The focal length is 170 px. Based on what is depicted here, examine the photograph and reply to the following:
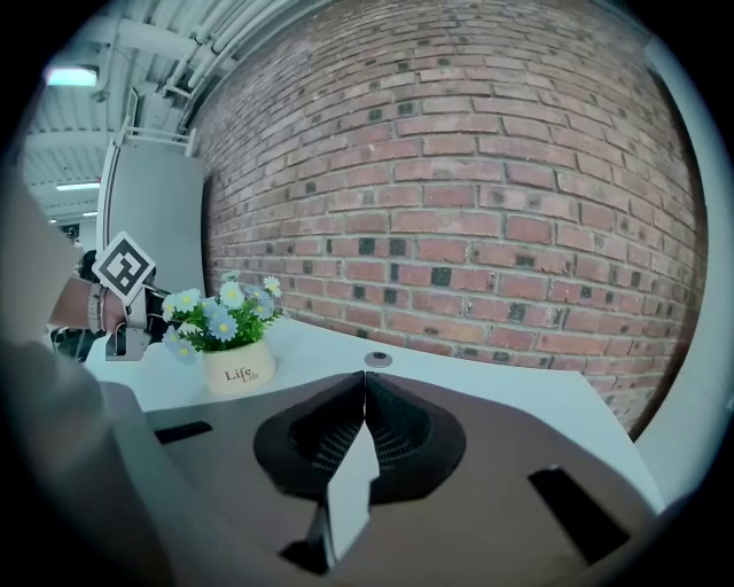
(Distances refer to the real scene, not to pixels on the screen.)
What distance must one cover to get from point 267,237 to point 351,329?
43.0 cm

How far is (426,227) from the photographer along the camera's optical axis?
1.135 ft

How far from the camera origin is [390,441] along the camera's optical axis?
2.96 inches

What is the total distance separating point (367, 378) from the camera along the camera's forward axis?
0.099 meters

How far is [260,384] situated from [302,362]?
92 millimetres

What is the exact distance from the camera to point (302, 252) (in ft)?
1.624

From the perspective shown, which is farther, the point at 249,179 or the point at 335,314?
the point at 249,179

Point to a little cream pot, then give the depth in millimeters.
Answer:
[240,369], 222 millimeters

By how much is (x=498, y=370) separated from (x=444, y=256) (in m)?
0.268

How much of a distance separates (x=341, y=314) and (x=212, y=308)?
32.3cm

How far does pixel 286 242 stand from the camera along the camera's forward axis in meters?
0.516

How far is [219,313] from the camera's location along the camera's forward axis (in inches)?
7.51

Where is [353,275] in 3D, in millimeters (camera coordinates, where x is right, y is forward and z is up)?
(-32, 438, 41)

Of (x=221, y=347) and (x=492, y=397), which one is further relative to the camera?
(x=492, y=397)

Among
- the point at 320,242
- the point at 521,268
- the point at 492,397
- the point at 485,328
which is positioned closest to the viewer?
the point at 492,397

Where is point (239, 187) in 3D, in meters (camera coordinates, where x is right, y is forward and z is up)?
(-0.549, 0.586, 0.453)

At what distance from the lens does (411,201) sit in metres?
0.346

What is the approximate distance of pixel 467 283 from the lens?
0.334 metres
